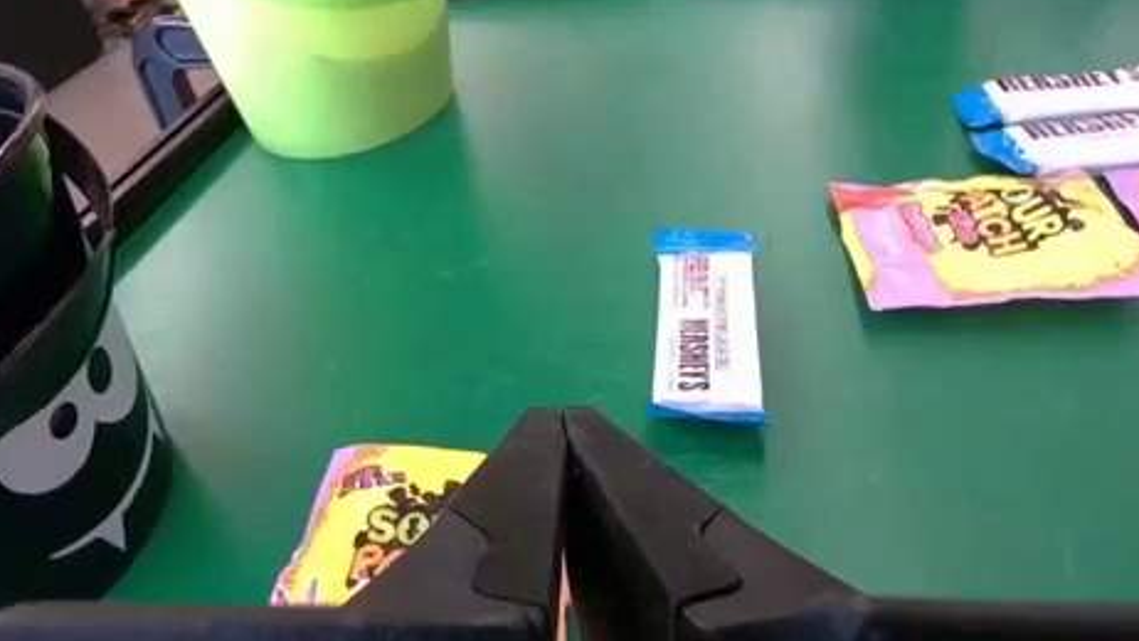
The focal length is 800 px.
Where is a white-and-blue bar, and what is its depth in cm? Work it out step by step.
Position in the image: (706, 321)
Endpoints: (657, 325), (755, 325)
Apparent span = 755 - 657 = 98 px
Real span ~ 2.9 cm
Distance from the camera = focal length * real span / apparent span = 800 * 2.9 / 98 = 23.7 cm
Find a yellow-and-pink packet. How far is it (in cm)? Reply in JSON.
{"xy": [375, 536], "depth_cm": 20.3}
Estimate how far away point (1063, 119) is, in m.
0.298
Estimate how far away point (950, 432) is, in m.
0.208
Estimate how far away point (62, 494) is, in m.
0.193
